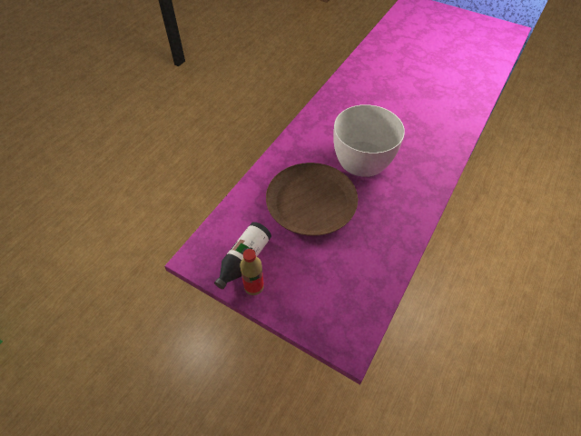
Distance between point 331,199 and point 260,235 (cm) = 28 cm
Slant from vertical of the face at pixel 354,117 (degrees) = 6°
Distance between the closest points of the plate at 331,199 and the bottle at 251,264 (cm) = 16 cm
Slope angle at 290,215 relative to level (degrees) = 0°
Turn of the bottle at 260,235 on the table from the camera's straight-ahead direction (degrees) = 30°
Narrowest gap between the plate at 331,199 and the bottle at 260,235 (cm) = 5 cm
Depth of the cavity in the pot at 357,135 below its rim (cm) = 13 cm
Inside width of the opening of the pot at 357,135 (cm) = 21 cm
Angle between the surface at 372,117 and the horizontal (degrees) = 84°
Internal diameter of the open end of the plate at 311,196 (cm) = 28 cm
